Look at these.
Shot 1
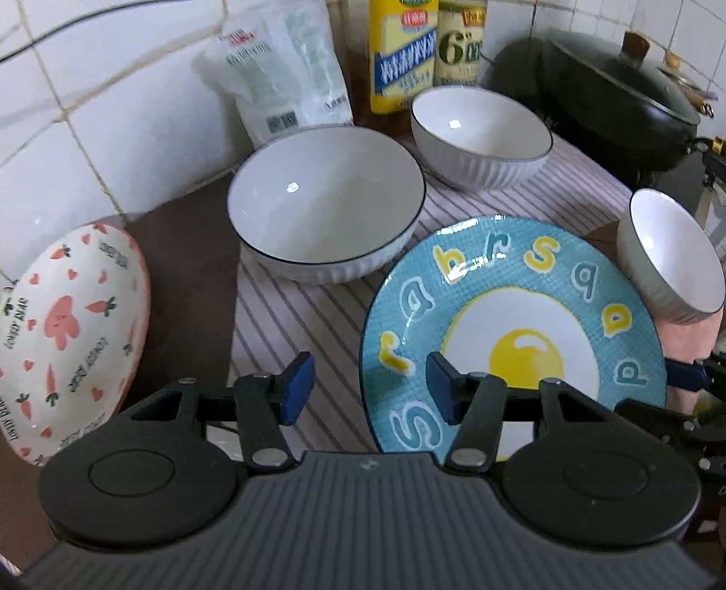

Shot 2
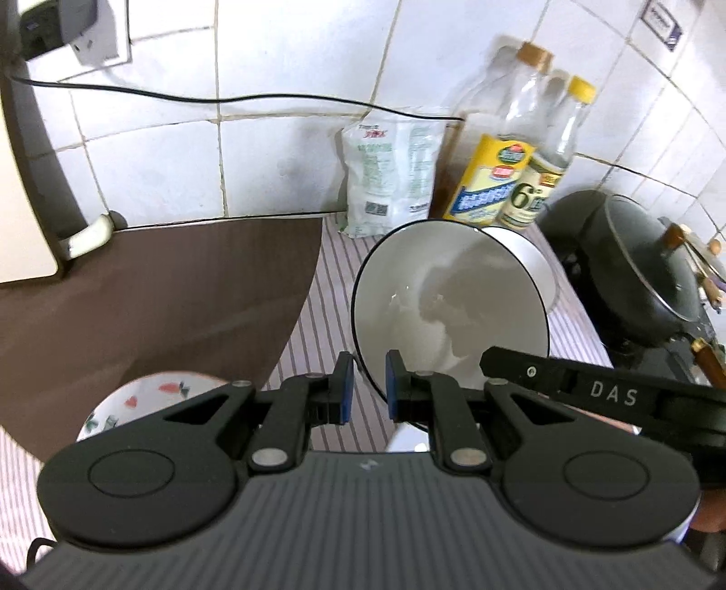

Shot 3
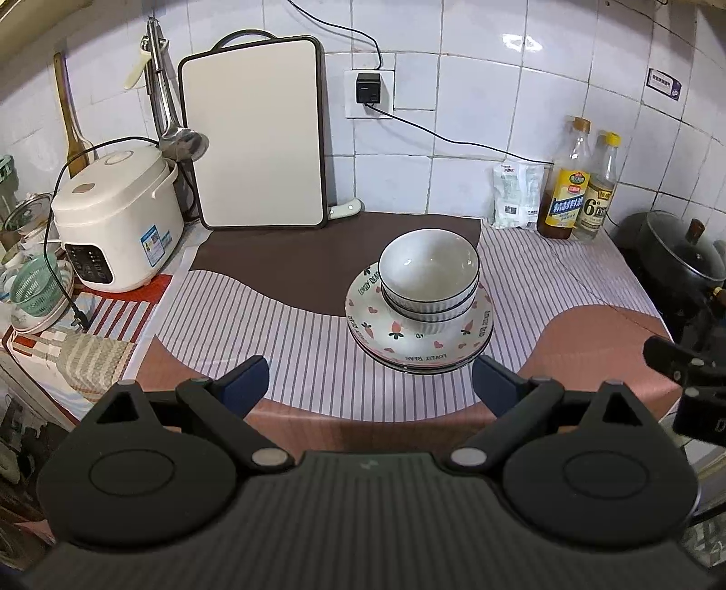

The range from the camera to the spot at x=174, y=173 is 0.558 m.
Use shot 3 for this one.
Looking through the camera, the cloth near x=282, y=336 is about 0.474 m away.
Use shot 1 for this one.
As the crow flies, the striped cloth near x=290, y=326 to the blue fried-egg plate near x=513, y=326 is 0.144 m.
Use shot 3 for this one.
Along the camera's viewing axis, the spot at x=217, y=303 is 0.518 m out.
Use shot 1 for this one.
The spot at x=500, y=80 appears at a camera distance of 0.421 m.
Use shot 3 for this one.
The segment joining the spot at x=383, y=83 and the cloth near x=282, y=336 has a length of 0.455 m.
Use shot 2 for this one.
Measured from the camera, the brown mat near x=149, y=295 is 0.296 m away.
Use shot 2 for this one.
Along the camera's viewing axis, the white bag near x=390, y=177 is 0.342 m out.
